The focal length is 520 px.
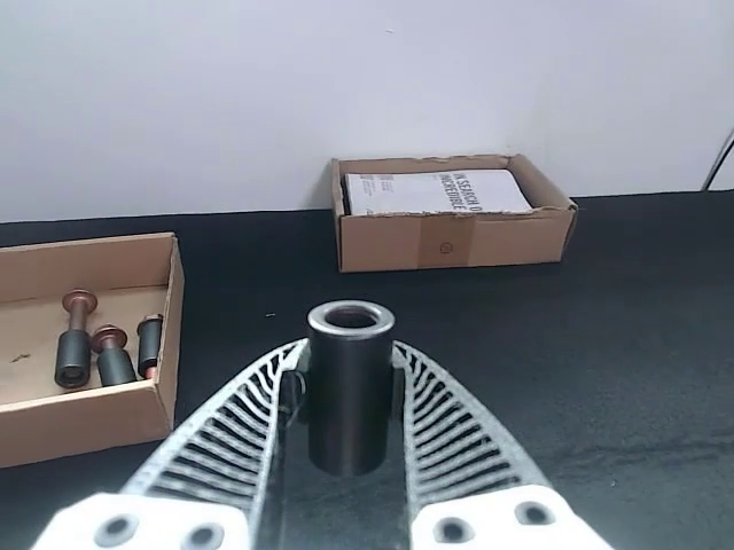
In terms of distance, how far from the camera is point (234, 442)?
0.314 feet

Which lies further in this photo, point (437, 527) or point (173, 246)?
point (173, 246)

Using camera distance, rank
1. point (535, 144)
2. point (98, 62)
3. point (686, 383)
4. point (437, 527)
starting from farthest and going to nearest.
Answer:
point (535, 144)
point (98, 62)
point (686, 383)
point (437, 527)

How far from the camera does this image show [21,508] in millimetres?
253

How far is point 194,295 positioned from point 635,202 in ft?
1.431

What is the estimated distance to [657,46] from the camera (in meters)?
0.459

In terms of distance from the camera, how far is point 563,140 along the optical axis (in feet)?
1.640

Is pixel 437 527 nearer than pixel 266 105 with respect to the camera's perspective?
Yes

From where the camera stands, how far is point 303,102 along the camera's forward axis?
1.478 ft

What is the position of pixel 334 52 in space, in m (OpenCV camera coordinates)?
(-0.023, -0.177, 0.429)

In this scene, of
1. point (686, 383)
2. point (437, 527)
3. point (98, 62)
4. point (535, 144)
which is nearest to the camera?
point (437, 527)

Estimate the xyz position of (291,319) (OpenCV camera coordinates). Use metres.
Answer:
(-0.051, 0.037, 0.373)

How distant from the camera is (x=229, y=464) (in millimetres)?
92

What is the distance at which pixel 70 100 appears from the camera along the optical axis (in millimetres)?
421

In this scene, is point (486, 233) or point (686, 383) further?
point (486, 233)

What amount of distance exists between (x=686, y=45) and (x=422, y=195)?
27.0 centimetres

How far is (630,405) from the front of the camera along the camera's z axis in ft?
1.017

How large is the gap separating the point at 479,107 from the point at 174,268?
11.72 inches

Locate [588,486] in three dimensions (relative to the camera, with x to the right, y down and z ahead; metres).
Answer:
(0.115, 0.111, 0.265)

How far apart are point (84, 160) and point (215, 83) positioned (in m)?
0.134

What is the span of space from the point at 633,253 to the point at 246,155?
1.152 ft

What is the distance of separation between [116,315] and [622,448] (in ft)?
1.079

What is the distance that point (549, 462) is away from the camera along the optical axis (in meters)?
0.276
